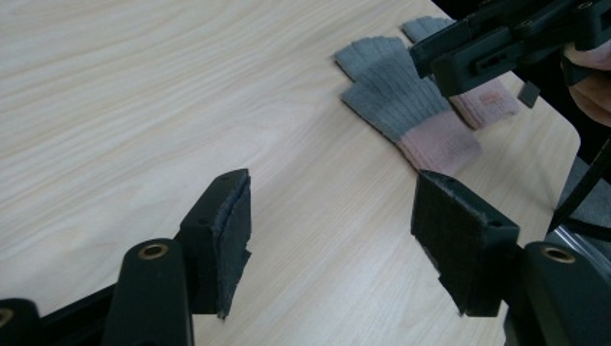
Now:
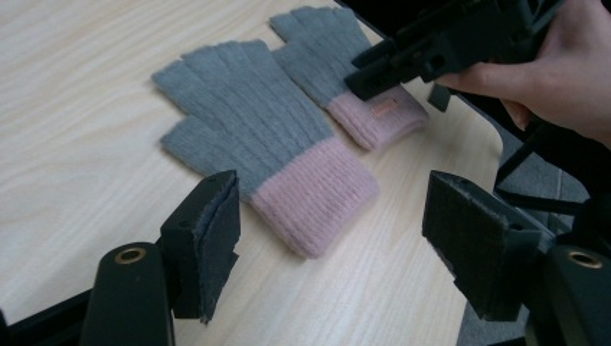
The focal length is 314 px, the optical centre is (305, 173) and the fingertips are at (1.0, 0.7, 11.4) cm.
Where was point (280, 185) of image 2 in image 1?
[420, 134]
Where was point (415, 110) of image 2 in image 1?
[511, 103]
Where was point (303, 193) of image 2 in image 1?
[433, 142]
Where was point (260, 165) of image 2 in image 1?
[404, 119]
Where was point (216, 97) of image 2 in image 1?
[374, 72]
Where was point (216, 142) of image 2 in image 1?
[376, 101]
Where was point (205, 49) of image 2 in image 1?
[366, 40]
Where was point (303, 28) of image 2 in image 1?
[426, 32]
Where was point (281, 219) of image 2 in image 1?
[421, 154]
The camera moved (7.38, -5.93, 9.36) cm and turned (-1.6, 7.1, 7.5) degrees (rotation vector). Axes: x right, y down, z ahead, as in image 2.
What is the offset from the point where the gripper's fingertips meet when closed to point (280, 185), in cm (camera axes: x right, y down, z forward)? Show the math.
In image 1: (420, 134)
Lens distortion: small
Corrected for the turn = (420, 134) rotated by (1.6, -7.1, -7.5) degrees = (372, 115)
Shift in x = 372 - 280 = 92 px
Pixels from centre = 372 - 305 = 67 px
Depth = (focal length * move right - pixels from centre * move ahead) / shift = (314 * 7.38 - 67 * 9.36) / 92 = (2317.32 - 627.12) / 92 = 1690.2 / 92 = 18.4 cm
Right of the camera = (x - centre x) * depth / focal length = (280 - 305) * 18.4 / 314 = -1.5 cm
Down from the camera = (y - centre y) * depth / focal length = (185 - 173) * 18.4 / 314 = 0.7 cm
Offset = (right, down, depth) - fingertips = (-1.5, 0.7, 18.4) - (1.0, 0.7, 11.4) = (-2.5, 0.0, 7.0) cm
Would closing now pinch that exact spot? no
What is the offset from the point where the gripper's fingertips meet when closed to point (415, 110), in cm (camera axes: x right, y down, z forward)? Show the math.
In image 1: (511, 103)
Lens distortion: small
Corrected for the turn = (511, 103) rotated by (1.6, -7.1, -7.5) degrees = (450, 76)
Shift in x = 450 - 415 = 35 px
Pixels from centre = 450 - 305 = 145 px
Depth = (focal length * move right - pixels from centre * move ahead) / shift = (314 * 7.38 - 145 * 9.36) / 35 = (2317.32 - 1357.2) / 35 = 960.12 / 35 = 27.4 cm
Right of the camera = (x - centre x) * depth / focal length = (415 - 305) * 27.4 / 314 = 9.6 cm
Down from the camera = (y - centre y) * depth / focal length = (110 - 173) * 27.4 / 314 = -5.5 cm
Offset = (right, down, depth) - fingertips = (9.6, -5.5, 27.4) - (1.0, 0.7, 11.4) = (8.6, -6.2, 16.0) cm
Would closing now pinch that exact spot? no
